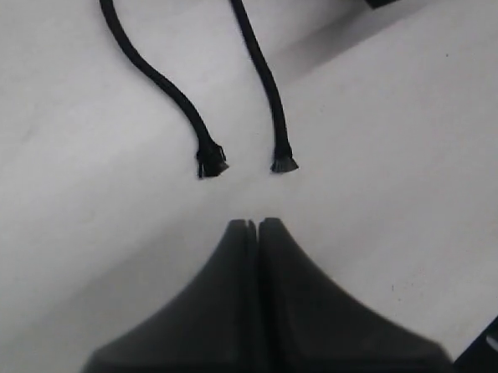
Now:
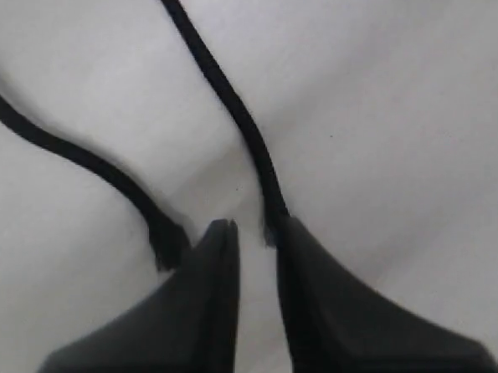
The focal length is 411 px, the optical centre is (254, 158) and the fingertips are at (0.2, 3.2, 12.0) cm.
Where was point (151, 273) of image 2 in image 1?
[193, 179]
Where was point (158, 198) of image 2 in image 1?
[208, 125]
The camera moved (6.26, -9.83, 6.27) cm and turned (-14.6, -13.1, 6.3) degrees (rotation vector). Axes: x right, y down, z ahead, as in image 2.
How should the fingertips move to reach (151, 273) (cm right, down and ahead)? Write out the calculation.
In image 1: (193, 179)
Lens distortion: small
Without the rotation = (193, 179) rotated by (14.6, 13.1, -6.3) degrees = (284, 75)
Disparity in y = 75 - 273 = -198 px
Pixels from centre = 75 - 158 = -83 px
Depth = (focal length * move down - pixels from centre * move ahead) / disparity = (411 * (-9.83) - (-83) * 6.27) / (-198) = (-4040.13 - (-520.41)) / (-198) = -3519.72 / (-198) = 17.8 cm
Right of the camera = (x - centre x) * depth / focal length = (151 - 254) * 17.8 / 411 = -4.5 cm
Down from the camera = (y - centre y) * depth / focal length = (273 - 158) * 17.8 / 411 = 5.0 cm
Offset = (right, down, depth) - fingertips = (-4.5, 5.0, 17.8) - (0.2, 3.2, 12.0) = (-4.7, 1.8, 5.8) cm
Between the fingers? no
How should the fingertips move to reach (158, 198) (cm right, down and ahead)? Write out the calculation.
In image 1: (208, 125)
Lens distortion: small
Without the rotation = (208, 125) rotated by (14.6, 13.1, -6.3) degrees = (293, 15)
Disparity in y = 15 - 198 = -183 px
Pixels from centre = 15 - 158 = -143 px
Depth = (focal length * move down - pixels from centre * move ahead) / disparity = (411 * (-9.83) - (-143) * 6.27) / (-183) = (-4040.13 - (-896.61)) / (-183) = -3143.52 / (-183) = 17.2 cm
Right of the camera = (x - centre x) * depth / focal length = (158 - 254) * 17.2 / 411 = -4.0 cm
Down from the camera = (y - centre y) * depth / focal length = (198 - 158) * 17.2 / 411 = 1.7 cm
Offset = (right, down, depth) - fingertips = (-4.0, 1.7, 17.2) - (0.2, 3.2, 12.0) = (-4.2, -1.5, 5.2) cm
Between the fingers? no
